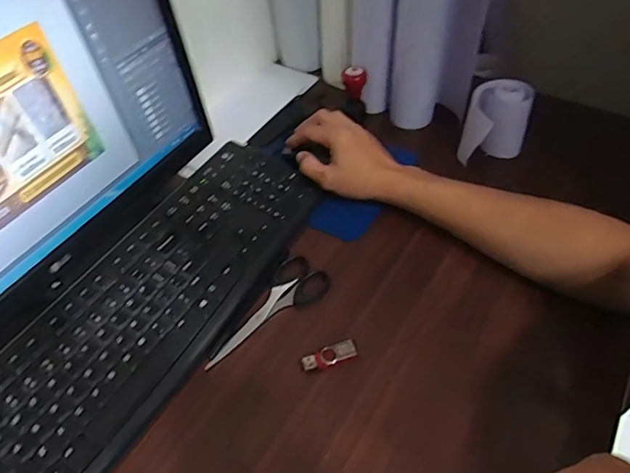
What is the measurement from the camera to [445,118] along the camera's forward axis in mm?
711

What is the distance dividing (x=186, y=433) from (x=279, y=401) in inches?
3.39

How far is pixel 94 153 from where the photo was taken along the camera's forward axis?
444 millimetres

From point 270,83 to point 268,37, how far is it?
0.266 feet

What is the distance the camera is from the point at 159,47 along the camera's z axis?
0.47 m

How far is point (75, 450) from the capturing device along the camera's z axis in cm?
40.6

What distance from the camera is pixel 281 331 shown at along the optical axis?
484mm

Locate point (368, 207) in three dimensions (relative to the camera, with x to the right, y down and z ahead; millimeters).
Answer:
(62, -33, 569)

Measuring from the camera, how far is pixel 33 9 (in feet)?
1.18

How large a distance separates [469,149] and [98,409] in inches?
20.28

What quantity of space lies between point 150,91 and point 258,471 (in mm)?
368

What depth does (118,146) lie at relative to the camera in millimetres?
462

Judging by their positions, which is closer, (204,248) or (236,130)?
(204,248)

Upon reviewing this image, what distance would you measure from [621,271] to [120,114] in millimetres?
475

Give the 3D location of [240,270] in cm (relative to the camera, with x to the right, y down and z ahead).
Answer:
(-7.9, 3.6, 52.2)

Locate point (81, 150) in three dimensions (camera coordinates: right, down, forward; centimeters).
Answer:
(-20.6, -7.6, 43.2)

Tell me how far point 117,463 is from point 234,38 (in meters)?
0.63

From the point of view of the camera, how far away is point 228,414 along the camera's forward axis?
445 millimetres

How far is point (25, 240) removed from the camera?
0.43 metres

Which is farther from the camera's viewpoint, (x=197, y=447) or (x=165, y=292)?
(x=165, y=292)

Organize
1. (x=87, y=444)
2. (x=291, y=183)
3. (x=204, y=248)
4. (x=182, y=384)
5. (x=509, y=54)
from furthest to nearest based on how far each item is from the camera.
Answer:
(x=509, y=54) > (x=291, y=183) > (x=204, y=248) > (x=182, y=384) > (x=87, y=444)

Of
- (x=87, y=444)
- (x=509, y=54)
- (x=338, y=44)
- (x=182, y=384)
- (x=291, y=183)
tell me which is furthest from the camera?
(x=509, y=54)

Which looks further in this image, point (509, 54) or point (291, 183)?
point (509, 54)
